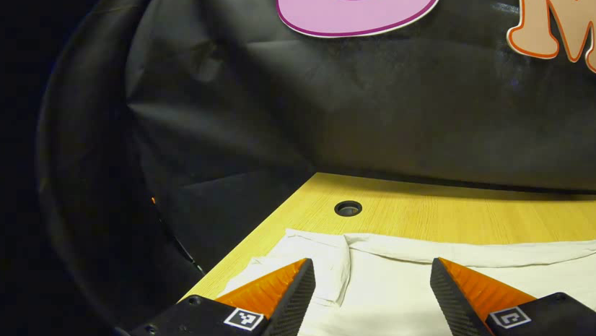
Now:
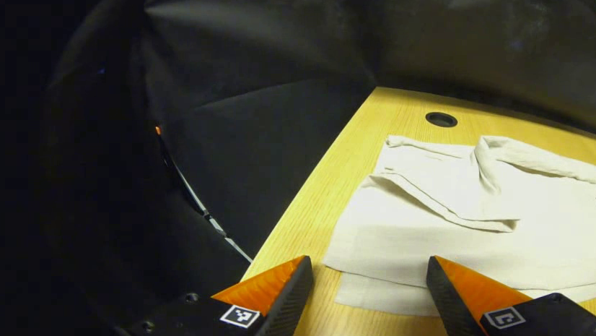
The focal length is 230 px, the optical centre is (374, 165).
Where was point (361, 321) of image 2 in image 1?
hidden
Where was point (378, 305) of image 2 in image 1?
hidden
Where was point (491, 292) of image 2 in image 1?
on the gripper
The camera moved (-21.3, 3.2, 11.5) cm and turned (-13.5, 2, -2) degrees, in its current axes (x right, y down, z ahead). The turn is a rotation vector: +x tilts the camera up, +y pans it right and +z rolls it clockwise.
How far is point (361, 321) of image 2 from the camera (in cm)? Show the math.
In image 1: hidden, so can't triangulate
Depth ≈ 13.3 cm
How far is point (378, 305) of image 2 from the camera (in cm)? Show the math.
In image 1: hidden, so can't triangulate
Depth ≈ 14.4 cm
